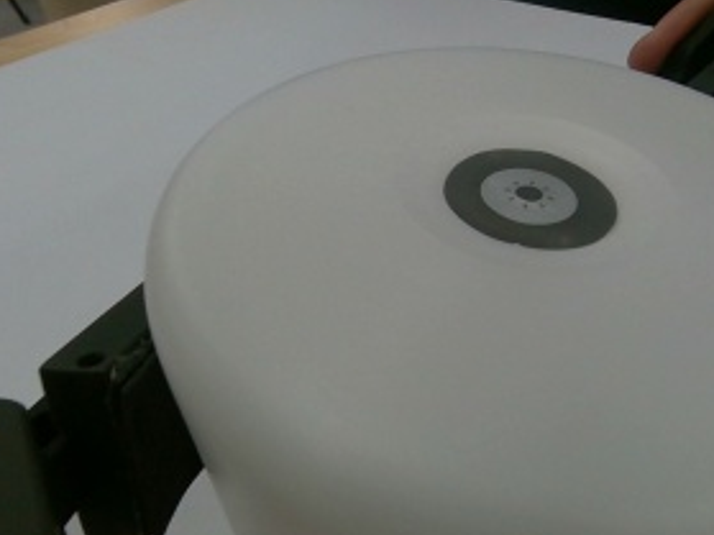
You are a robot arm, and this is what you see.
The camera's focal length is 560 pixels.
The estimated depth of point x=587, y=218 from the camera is 6.3 centimetres.
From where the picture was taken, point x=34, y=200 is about 27.1 centimetres away.
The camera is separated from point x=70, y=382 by 7.3 centimetres.
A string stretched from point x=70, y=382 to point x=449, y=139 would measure 5.7 centimetres.
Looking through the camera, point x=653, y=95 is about 8.1 centimetres away.
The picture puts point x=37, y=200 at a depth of 27.1 centimetres.
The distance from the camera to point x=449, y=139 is 7.5 centimetres.
